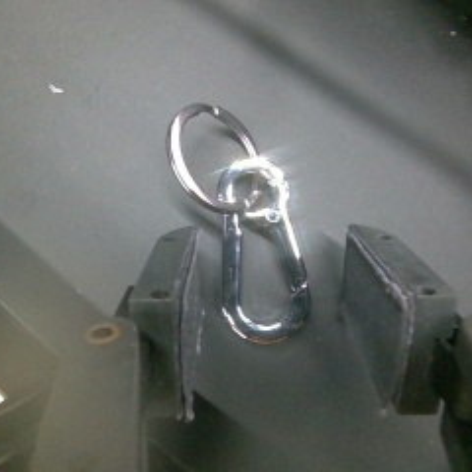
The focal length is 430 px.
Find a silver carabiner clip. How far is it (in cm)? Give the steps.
Pixel: (262, 209)
Opposite edges: (204, 104), (286, 336)
Apparent size = sqrt((286 - 204)^2 + (336 - 104)^2) = 246 px
Actual size: about 7.0 cm
Depth = focal length * actual size / apparent size = 430 * 7.0 / 246 = 12.2 cm
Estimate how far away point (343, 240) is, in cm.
11.9
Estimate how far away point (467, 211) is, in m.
0.120
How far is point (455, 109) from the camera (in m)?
0.123
